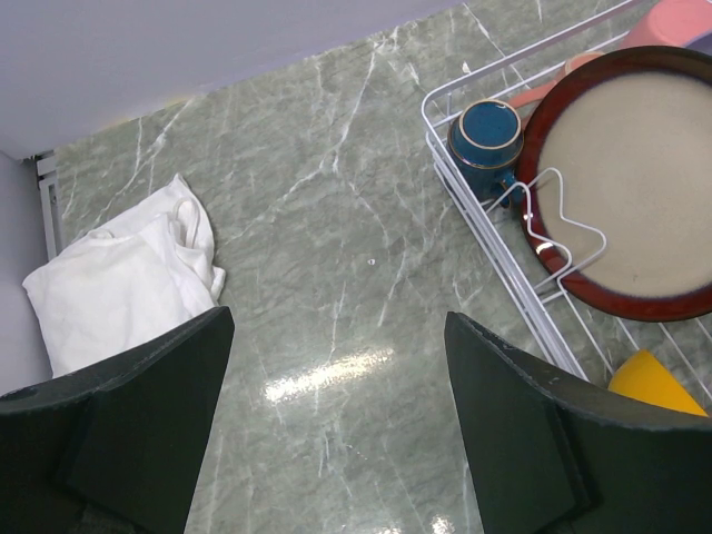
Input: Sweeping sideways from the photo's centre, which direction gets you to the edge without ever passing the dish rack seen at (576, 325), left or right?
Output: left
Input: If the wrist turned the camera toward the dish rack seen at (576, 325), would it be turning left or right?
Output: right
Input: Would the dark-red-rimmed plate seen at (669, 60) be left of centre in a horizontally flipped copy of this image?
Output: yes
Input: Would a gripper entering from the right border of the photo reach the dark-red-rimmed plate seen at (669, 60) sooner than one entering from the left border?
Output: yes
